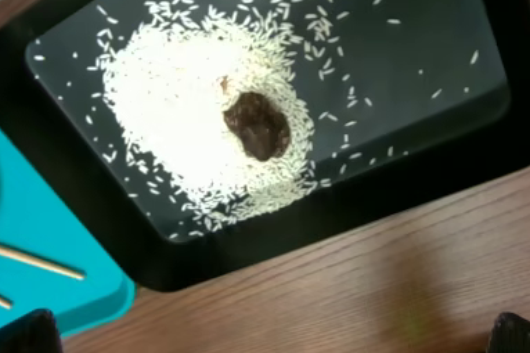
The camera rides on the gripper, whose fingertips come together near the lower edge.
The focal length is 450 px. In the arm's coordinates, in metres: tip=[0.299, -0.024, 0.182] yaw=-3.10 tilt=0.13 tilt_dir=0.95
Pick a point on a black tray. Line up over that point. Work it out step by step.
Black tray: pixel (473, 137)
Spot straight below the gripper: (300, 67)
Offset right in the image ~ 0.103 m
Offset up in the image ~ -0.037 m
Image right, in the arm's axes = (cos(yaw), sin(yaw)) = (cos(-3.10), sin(-3.10)) = (-0.999, -0.042)
Image up, in the arm's axes = (-sin(yaw), cos(yaw)) = (0.042, -0.999)
Move = offset right * image right + offset up * image up = 0.103 * (-0.999, -0.042) + (-0.037) * (0.042, -0.999) = (-0.104, 0.033) m
Goal = tip + move = (0.299, -0.024) + (-0.104, 0.033) = (0.195, 0.009) m
Length of the move = sqrt((-0.104)**2 + 0.033**2) = 0.109 m
Lined up before moving (within 0.02 m)? 0.109 >= 0.02, so no
